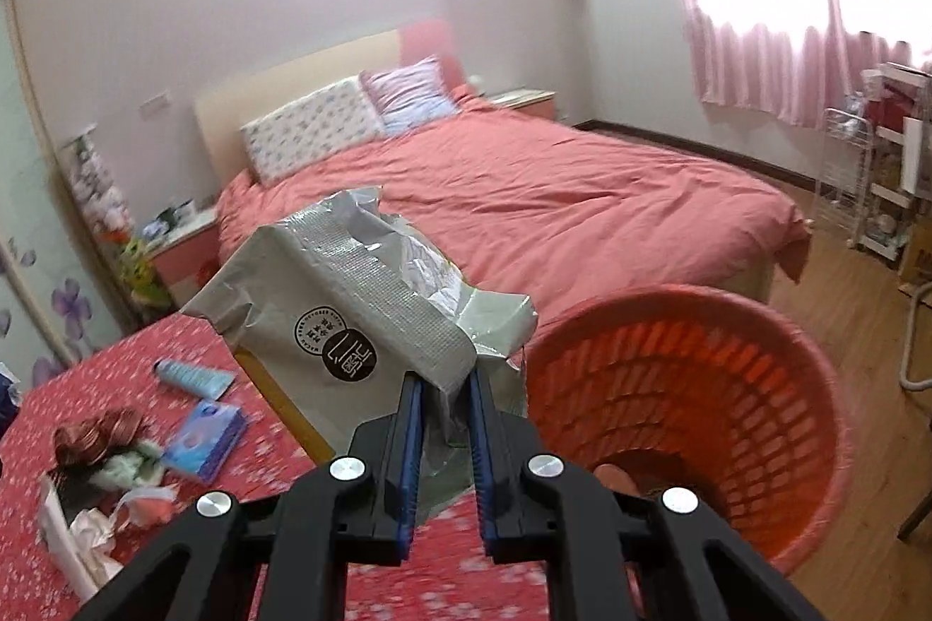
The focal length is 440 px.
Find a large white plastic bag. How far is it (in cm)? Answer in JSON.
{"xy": [340, 296], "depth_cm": 12.1}
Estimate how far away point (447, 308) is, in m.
0.127
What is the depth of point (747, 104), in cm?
176.9
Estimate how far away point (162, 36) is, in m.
1.603
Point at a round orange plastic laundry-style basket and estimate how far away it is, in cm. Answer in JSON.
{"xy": [689, 385], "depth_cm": 36.5}
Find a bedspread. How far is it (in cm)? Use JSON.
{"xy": [552, 213], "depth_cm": 104.0}
